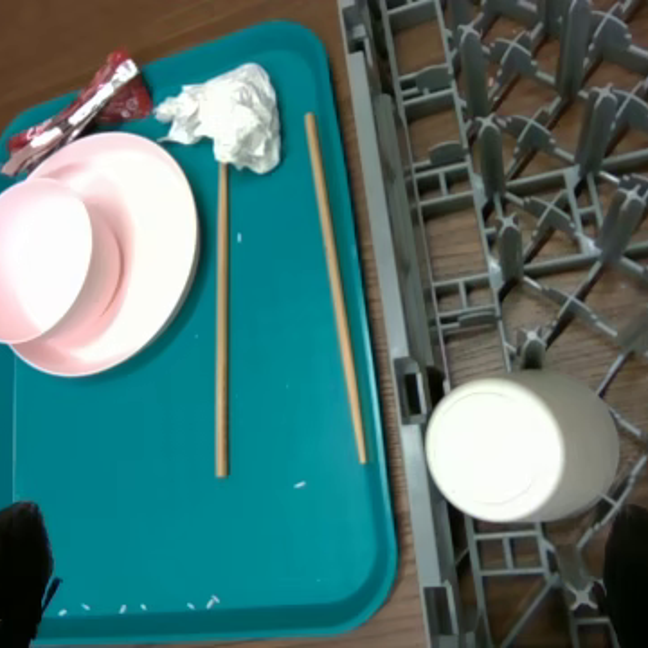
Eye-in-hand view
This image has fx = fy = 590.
I'd like to know the width of the white cup at x=519, y=432. I need it in m. Answer in a sentence.

From the image, the width of the white cup at x=519, y=432 is estimated at 0.057 metres.

How far are the white tissue at x=224, y=110 and the dish rack at x=636, y=153 from each other in m? Answer in a sentence.

In the real scene, the white tissue at x=224, y=110 and the dish rack at x=636, y=153 are separated by 0.256 metres, point to point.

